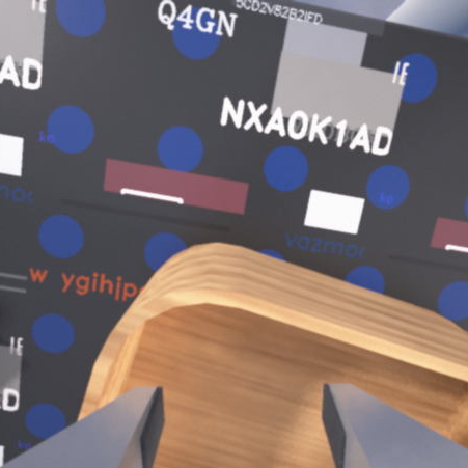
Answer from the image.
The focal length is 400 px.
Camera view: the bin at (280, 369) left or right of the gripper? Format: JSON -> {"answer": "right"}
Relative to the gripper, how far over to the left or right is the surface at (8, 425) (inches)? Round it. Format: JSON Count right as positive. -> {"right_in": -5}
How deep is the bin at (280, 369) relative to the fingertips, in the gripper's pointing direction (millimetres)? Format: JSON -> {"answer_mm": 81}
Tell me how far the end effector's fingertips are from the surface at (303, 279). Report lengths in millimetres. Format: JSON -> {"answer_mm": 68}
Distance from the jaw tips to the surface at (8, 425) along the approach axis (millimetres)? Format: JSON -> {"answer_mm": 80}
